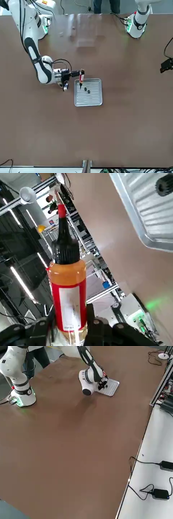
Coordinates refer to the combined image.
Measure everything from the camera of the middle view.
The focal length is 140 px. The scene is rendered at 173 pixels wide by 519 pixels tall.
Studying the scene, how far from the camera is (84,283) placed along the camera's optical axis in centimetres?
11.5

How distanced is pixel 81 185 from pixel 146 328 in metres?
0.748

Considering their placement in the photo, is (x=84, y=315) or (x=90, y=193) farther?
(x=90, y=193)

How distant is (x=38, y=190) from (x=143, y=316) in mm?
1181

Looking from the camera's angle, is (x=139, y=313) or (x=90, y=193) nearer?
(x=90, y=193)

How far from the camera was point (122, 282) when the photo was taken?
0.977 metres

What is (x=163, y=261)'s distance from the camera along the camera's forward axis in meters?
0.293

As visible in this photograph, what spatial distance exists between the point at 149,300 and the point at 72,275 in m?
0.540

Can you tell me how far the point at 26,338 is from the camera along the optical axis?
8.2 centimetres

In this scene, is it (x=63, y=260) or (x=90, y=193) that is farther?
(x=90, y=193)

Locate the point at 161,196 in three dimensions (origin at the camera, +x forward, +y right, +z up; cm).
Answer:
(18.0, 9.5, 8.0)

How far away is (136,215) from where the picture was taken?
284 millimetres

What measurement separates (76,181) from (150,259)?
1.752 feet

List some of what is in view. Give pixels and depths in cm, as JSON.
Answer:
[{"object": "tray", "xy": [167, 216], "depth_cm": 20.5}]

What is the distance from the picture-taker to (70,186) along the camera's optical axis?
87.9 centimetres

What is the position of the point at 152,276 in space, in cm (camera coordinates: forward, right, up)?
(39.9, 18.4, -4.8)

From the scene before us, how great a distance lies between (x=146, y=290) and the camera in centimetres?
52.1

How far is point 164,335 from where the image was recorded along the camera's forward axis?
63.0 centimetres
